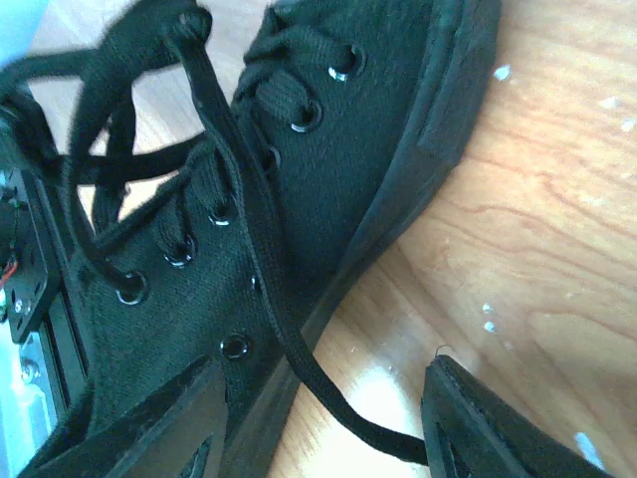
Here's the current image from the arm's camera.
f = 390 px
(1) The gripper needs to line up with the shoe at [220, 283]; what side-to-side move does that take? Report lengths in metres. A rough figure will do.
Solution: Around 0.03 metres left.
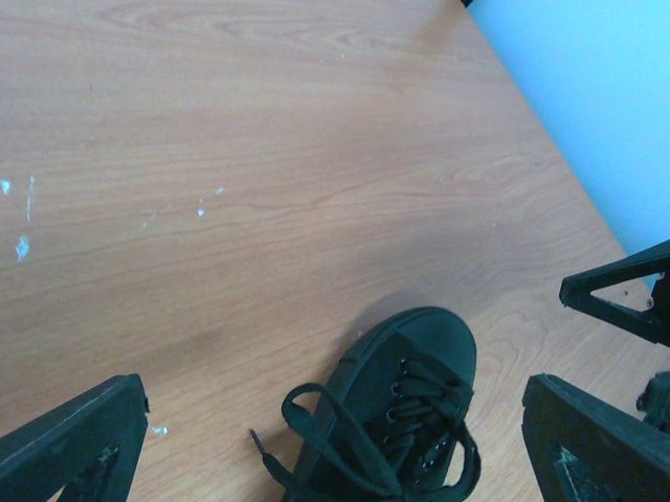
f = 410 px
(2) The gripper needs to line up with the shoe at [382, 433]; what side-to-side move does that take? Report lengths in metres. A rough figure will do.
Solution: Around 0.03 metres right.
